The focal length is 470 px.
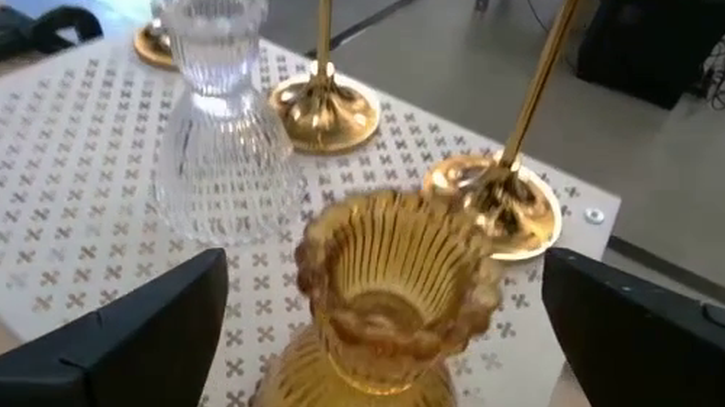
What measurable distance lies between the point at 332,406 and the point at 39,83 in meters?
0.256

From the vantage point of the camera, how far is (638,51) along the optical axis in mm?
2146

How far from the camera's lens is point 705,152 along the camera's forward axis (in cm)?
204.9

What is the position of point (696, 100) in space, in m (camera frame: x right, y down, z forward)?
(1.672, -0.516, 2.358)

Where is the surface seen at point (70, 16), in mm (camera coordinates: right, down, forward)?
(-334, -214, 519)

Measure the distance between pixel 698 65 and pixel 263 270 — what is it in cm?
248.6

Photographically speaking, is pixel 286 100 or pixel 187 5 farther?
pixel 286 100

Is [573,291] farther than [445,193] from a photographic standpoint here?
No

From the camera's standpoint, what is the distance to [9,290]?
171mm

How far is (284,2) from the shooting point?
2586 mm

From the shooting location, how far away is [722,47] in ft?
8.033

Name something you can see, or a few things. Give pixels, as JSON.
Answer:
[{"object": "amber ribbed glass holder", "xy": [389, 326]}, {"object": "clear ribbed glass holder", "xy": [222, 123]}]

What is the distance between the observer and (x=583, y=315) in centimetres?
9.2

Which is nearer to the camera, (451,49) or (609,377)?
(609,377)

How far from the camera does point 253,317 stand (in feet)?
0.578

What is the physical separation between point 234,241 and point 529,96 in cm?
13.3

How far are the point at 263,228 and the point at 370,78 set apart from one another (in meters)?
2.055

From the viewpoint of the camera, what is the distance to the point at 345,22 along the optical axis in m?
2.518
